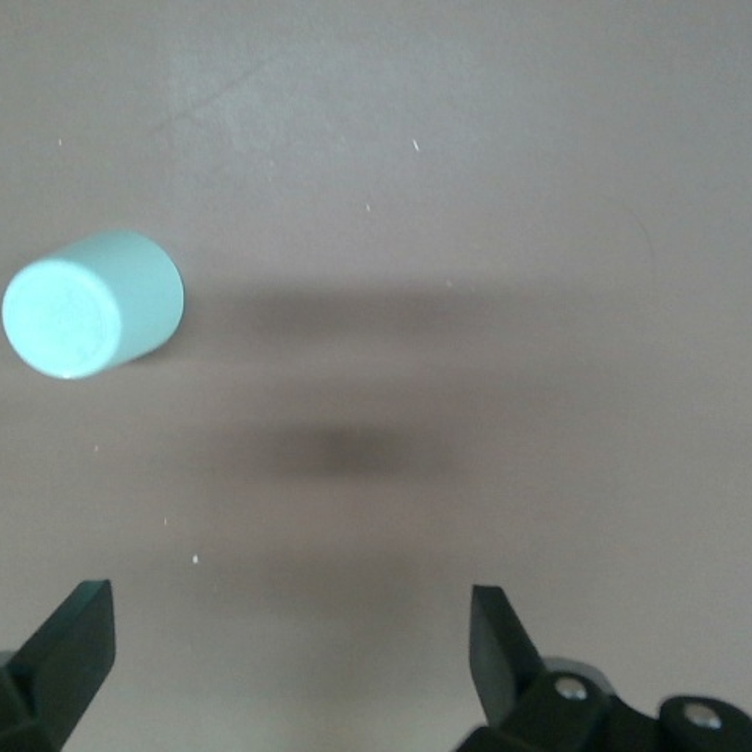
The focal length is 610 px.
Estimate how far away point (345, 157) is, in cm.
33.7
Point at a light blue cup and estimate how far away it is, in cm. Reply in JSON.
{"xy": [94, 304], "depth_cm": 27.7}
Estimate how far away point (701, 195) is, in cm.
34.2
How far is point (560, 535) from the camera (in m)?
0.41
